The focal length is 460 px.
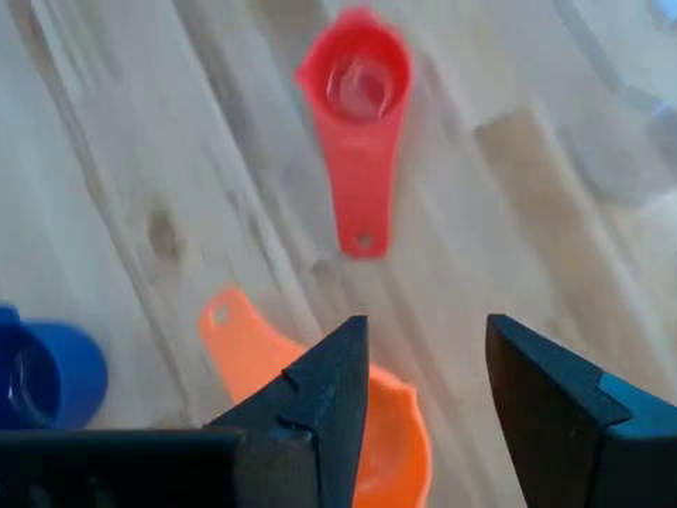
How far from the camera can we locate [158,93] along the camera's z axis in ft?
1.017

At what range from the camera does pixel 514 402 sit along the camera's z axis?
8.4 centimetres

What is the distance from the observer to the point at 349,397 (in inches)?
2.99

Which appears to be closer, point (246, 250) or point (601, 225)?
point (601, 225)

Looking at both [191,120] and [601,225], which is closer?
[601,225]

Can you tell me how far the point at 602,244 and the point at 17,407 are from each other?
0.357 metres

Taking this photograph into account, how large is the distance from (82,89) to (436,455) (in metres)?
0.323

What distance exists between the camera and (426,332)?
262 millimetres

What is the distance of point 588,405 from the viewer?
0.198ft

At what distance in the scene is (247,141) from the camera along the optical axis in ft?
0.968

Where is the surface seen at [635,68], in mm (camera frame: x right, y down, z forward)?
(177, -111, 253)

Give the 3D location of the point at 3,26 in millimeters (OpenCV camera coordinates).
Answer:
(-227, -156, 337)

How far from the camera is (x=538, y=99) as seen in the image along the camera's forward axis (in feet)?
0.862

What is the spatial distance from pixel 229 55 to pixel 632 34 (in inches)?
9.89

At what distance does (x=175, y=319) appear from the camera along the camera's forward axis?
291 mm

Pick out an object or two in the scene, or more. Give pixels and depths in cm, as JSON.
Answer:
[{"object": "cup", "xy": [381, 424], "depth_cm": 21.6}]

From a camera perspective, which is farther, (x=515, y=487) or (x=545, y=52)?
(x=545, y=52)

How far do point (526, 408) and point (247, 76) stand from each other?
0.278 metres
